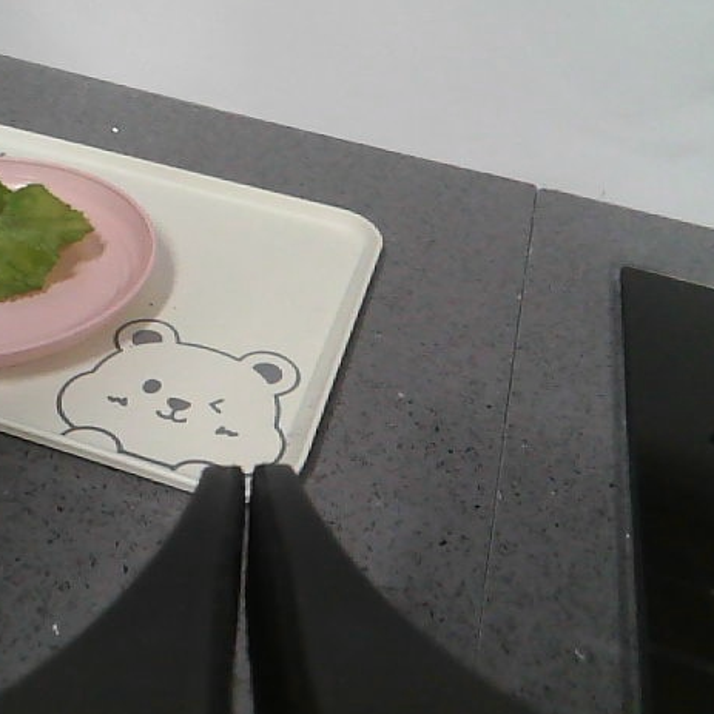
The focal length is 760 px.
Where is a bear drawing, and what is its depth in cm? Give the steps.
Pixel: (168, 401)
Opposite edges: (85, 371), (280, 426)
Span in the image = √((280 − 85)² + (426 − 371)²) = 203 px
Physical span ≈ 10.5 cm
Depth = focal length × physical span ÷ span in the image = 760 × 10.5 ÷ 203 = 39.3 cm
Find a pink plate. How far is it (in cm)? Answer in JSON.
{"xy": [101, 273], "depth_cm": 45.9}
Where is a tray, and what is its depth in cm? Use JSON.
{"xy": [213, 370], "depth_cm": 41.0}
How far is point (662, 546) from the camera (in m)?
0.348
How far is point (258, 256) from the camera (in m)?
0.501
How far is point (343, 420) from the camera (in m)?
0.394
